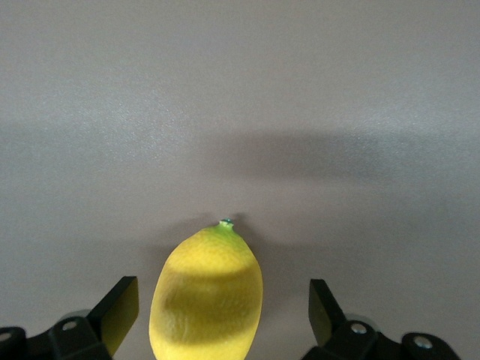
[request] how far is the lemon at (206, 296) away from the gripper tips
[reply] 23 millimetres
